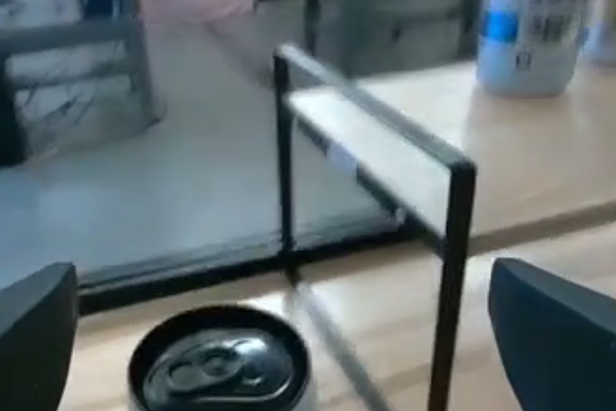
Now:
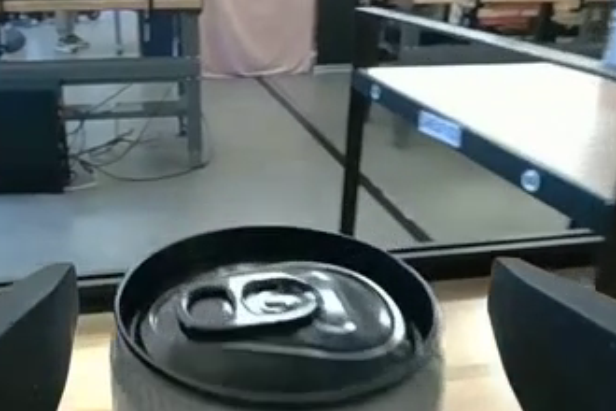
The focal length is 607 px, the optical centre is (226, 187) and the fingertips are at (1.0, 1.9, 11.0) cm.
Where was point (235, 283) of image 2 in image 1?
[196, 354]
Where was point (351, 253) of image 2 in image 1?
[263, 320]
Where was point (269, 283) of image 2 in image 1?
[215, 351]
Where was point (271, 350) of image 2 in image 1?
[218, 400]
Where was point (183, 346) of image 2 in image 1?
[170, 405]
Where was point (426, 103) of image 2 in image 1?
[333, 139]
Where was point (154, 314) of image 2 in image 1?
[150, 381]
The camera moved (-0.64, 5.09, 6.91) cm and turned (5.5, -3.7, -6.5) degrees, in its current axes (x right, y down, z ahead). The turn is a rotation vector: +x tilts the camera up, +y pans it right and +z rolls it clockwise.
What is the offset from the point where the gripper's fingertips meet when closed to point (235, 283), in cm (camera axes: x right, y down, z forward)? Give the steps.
Match in image 1: (196, 354)
Lens distortion: small
Without the rotation = (196, 354) rotated by (-5.5, 3.7, 6.5) degrees = (212, 416)
Shift in y = 416 - 283 = 133 px
Pixels from centre = 416 - 187 = 229 px
Depth = (focal length * move down - pixels from centre * move ahead) / shift = (607 * 5.09 - 229 * 6.91) / 133 = (3089.63 - 1582.39) / 133 = 1507.24 / 133 = 11.3 cm
Right of the camera = (x - centre x) * depth / focal length = (235 - 226) * 11.3 / 607 = 0.2 cm
Down from the camera = (y - centre y) * depth / focal length = (283 - 187) * 11.3 / 607 = 1.8 cm
Offset = (right, down, depth) - fingertips = (0.2, 1.8, 11.3) - (1.0, 1.9, 11.0) = (-0.8, -0.1, 0.3) cm
Would closing now pinch that exact spot? yes
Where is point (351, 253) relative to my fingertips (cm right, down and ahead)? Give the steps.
Match in image 1: (263, 320)
Lens distortion: small
Without the rotation = (263, 320) rotated by (-5.5, 3.7, 6.5) degrees = (285, 389)
Shift in y = 389 - 253 = 136 px
Pixels from centre = 389 - 187 = 202 px
Depth = (focal length * move down - pixels from centre * move ahead) / shift = (607 * 5.09 - 202 * 6.91) / 136 = (3089.63 - 1395.82) / 136 = 1693.81 / 136 = 12.5 cm
Right of the camera = (x - centre x) * depth / focal length = (351 - 226) * 12.5 / 607 = 2.6 cm
Down from the camera = (y - centre y) * depth / focal length = (253 - 187) * 12.5 / 607 = 1.4 cm
Offset = (right, down, depth) - fingertips = (2.6, 1.4, 12.5) - (1.0, 1.9, 11.0) = (1.6, -0.5, 1.5) cm
Would closing now pinch that exact spot? no
